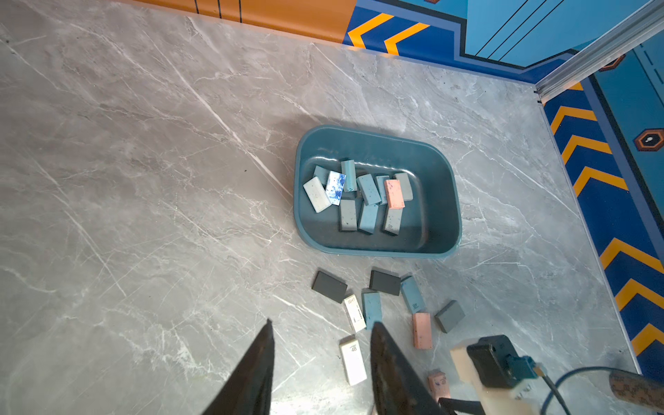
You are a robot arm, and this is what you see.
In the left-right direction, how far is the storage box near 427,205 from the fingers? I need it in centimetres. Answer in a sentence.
The off-center distance of the storage box near 427,205 from the gripper centerline is 17.5 cm to the right.
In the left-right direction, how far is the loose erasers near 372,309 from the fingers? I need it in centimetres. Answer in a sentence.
The off-center distance of the loose erasers near 372,309 from the gripper centerline is 6.6 cm to the right.
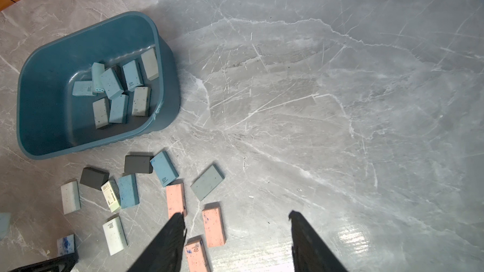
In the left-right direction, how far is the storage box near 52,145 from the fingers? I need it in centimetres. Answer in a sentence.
The off-center distance of the storage box near 52,145 from the gripper centerline is 30.1 cm to the left.
